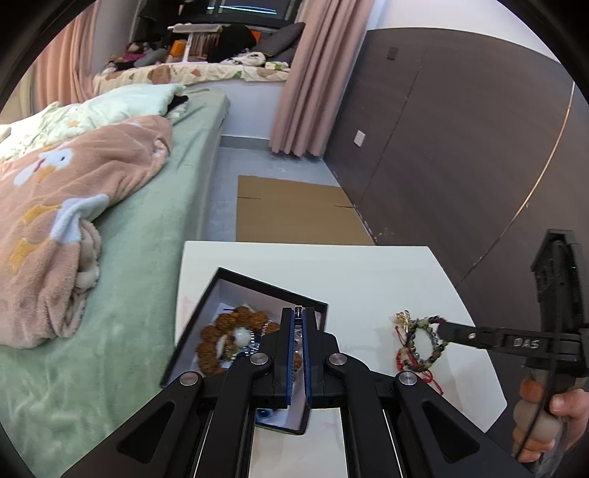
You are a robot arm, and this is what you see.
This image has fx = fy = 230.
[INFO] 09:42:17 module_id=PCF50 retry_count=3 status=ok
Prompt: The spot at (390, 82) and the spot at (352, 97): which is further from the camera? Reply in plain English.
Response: The spot at (352, 97) is deeper.

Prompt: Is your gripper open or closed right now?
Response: It looks nearly closed.

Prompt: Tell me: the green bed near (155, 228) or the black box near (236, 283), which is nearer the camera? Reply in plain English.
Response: The black box is nearer.

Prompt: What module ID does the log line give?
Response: The module ID in the log line is PCF50.

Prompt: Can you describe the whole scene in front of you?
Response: I'm looking at a white table in a bedroom, with a black-edged box holding beaded jewellery and some bracelets lying beside it. A bed with green bedding and a pink blanket is on the left, and there are pink curtains and a cluttered windowsill at the back. On the right, a hand is holding another black gripper device near the bracelets.

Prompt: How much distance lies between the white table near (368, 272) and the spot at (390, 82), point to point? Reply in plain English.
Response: About 1190 mm, straight-line.

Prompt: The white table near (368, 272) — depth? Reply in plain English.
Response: Roughly 325 mm from the viewpoint.

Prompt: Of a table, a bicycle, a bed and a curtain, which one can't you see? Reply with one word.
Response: Bicycle

